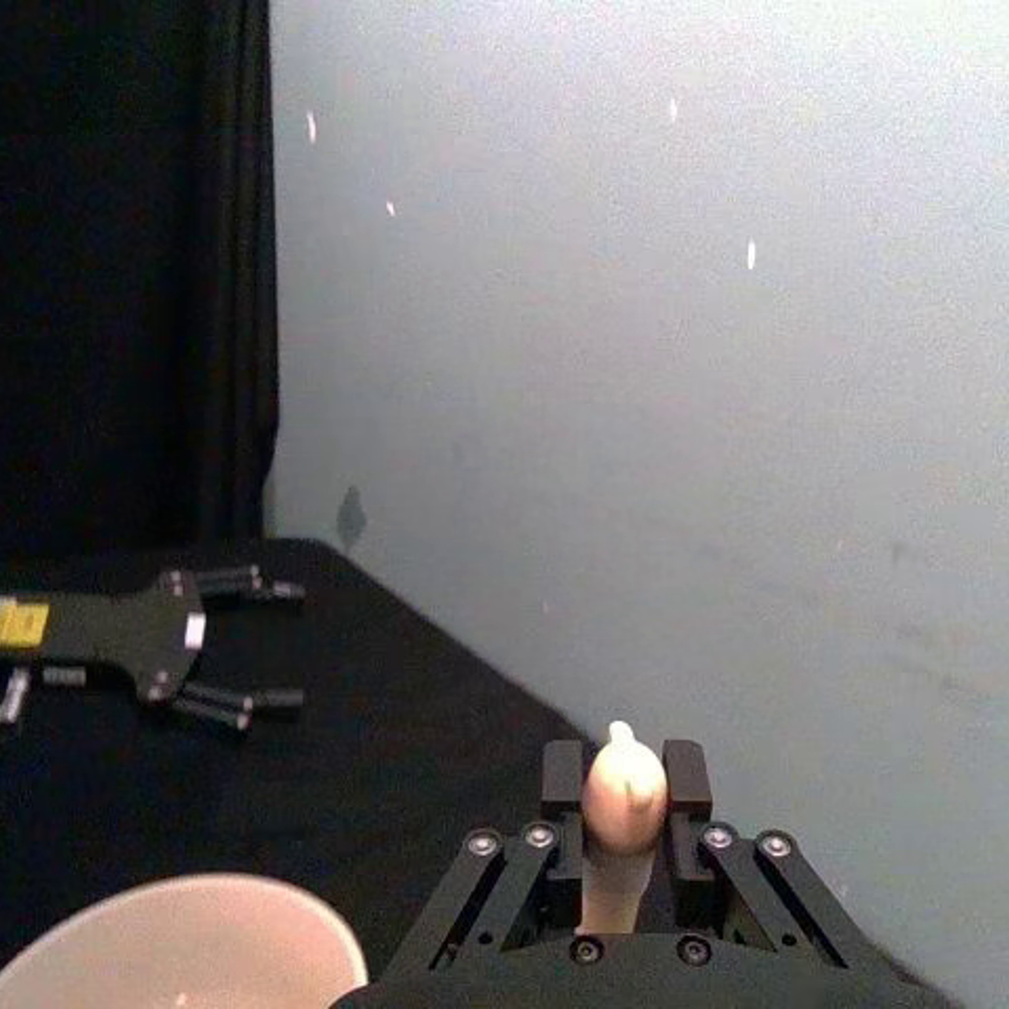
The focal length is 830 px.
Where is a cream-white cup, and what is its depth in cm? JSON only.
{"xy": [169, 940], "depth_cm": 33.8}
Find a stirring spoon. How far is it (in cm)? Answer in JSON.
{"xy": [623, 799], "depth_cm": 14.6}
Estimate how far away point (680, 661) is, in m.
0.558
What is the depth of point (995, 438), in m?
0.391
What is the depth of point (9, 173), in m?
0.837
